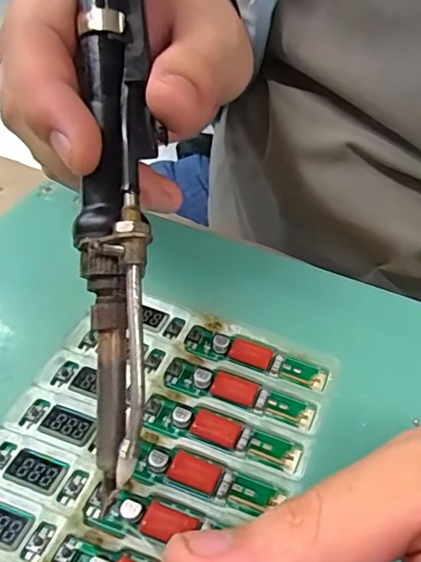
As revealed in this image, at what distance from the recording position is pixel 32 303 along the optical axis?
0.226 m

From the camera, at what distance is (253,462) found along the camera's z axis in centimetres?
18.2

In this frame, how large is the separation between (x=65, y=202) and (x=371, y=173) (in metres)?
0.148

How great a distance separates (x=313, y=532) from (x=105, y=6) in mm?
167

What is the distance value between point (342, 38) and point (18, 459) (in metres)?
0.211

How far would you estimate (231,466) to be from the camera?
182mm

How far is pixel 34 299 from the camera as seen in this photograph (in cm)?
22.7

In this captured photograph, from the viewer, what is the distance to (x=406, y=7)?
0.200m

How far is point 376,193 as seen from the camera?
0.254 metres

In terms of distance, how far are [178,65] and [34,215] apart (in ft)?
0.375

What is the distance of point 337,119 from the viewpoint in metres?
0.253

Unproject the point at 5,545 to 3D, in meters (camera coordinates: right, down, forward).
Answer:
(-0.056, 0.075, 0.168)

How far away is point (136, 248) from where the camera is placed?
16.2 centimetres

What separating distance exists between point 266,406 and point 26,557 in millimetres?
85

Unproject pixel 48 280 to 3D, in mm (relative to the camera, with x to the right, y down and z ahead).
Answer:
(-64, -1, 235)

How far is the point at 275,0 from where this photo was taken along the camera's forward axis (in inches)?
9.87

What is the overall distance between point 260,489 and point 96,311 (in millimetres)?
79

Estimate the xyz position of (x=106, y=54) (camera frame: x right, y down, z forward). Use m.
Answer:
(-0.032, -0.074, 0.180)

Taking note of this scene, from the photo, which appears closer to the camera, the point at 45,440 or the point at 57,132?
the point at 57,132
